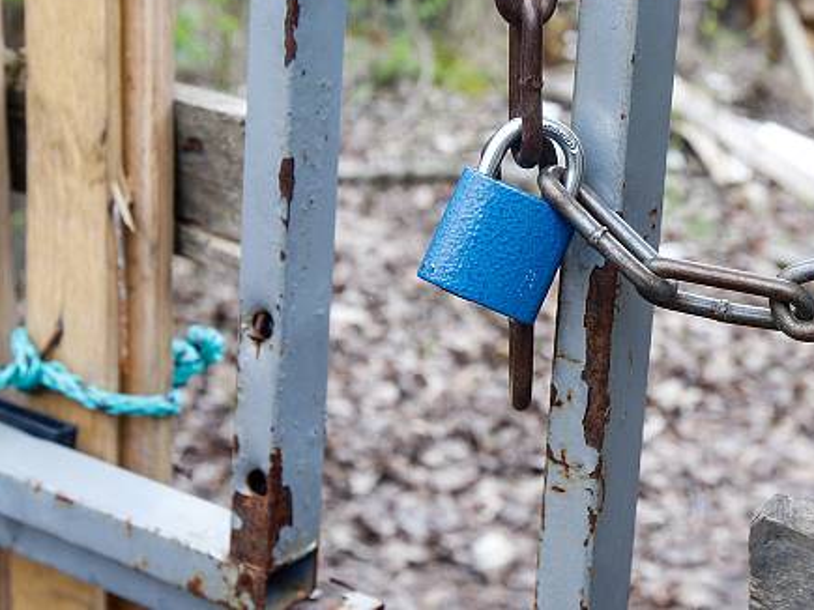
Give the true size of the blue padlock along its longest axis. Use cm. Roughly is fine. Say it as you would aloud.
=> Eight centimetres
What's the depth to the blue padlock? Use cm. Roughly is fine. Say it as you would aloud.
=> Eighty-six centimetres
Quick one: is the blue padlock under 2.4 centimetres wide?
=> No
